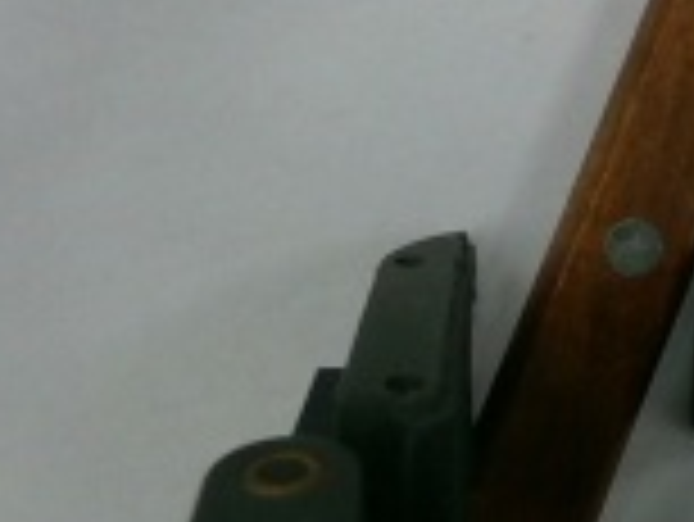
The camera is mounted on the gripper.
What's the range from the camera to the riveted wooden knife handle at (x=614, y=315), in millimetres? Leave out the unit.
90

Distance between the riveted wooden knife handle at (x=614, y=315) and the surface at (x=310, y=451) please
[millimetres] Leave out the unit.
35

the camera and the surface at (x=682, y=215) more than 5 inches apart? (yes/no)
No

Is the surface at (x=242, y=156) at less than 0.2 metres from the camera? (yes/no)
Yes

